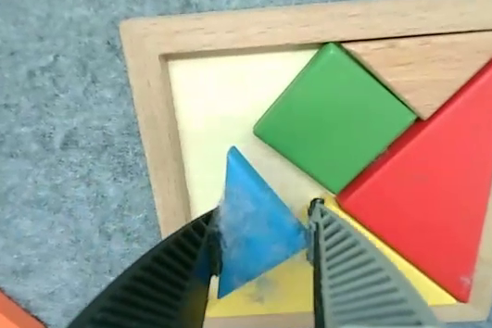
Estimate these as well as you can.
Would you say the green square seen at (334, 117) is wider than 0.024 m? Yes
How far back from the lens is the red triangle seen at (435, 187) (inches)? 5.3 in
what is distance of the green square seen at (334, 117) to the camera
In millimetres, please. 125 mm
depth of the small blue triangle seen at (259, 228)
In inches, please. 4.5 in
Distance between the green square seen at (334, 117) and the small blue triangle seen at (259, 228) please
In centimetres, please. 4.0 cm
